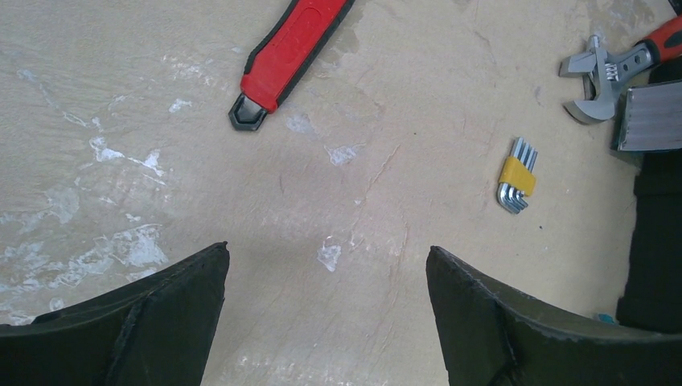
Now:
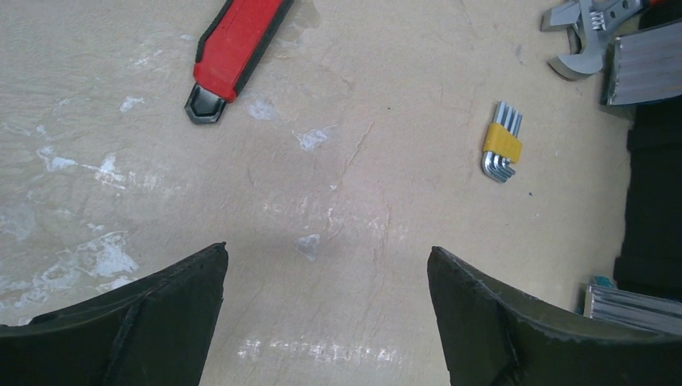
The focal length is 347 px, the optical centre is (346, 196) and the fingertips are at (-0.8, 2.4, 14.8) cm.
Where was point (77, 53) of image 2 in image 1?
[137, 55]
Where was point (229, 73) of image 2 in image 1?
[274, 86]
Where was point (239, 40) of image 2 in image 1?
[286, 57]
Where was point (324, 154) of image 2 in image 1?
[352, 171]
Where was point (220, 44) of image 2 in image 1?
[269, 59]
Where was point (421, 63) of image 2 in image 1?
[447, 95]
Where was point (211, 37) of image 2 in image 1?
[261, 52]
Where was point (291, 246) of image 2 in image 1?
[313, 255]
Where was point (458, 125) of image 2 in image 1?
[477, 155]
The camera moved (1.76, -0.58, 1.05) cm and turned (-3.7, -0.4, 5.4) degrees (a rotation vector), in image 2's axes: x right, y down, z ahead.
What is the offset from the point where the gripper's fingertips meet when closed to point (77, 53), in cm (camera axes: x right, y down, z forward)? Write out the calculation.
Match in image 1: (137, 55)
Lens distortion: small
With the camera's turn undone = (137, 55) rotated by (3.7, 0.4, -5.4) degrees = (121, 50)
Shift in x = 121 − 77 = 44 px
Pixels from centre = 121 − 346 = -225 px
Depth = (focal length × move right − pixels from centre × move ahead) / shift = (347 × 1.76 − (-225) × 1.05) / 44 = (610.72 − (-236.25)) / 44 = 846.97 / 44 = 19.2 cm
Right of the camera ≈ -15.1 cm
Down from the camera ≈ -8.0 cm
Offset = (right, down, depth) − fingertips = (-15.1, -8.0, 19.2) − (-0.8, 2.4, 14.8) = (-14.3, -10.4, 4.4) cm
If I closed now, would that point be between the fingertips? no
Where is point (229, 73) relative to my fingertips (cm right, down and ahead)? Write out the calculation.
Match in image 1: (274, 86)
Lens distortion: small
With the camera's turn undone = (274, 86) rotated by (3.7, 0.4, -5.4) degrees = (264, 68)
Shift in x = 264 − 229 = 35 px
Pixels from centre = 264 − 346 = -82 px
Depth = (focal length × move right − pixels from centre × move ahead) / shift = (347 × 1.76 − (-82) × 1.05) / 35 = (610.72 − (-86.1)) / 35 = 696.82 / 35 = 19.9 cm
Right of the camera = (x − centre x) × depth / focal length = (229 − 346) × 19.9 / 347 = -6.7 cm
Down from the camera = (y − centre y) × depth / focal length = (73 − 196) × 19.9 / 347 = -7.1 cm
Offset = (right, down, depth) − fingertips = (-6.7, -7.1, 19.9) − (-0.8, 2.4, 14.8) = (-5.9, -9.5, 5.1) cm
If I closed now, would that point be between the fingertips? no
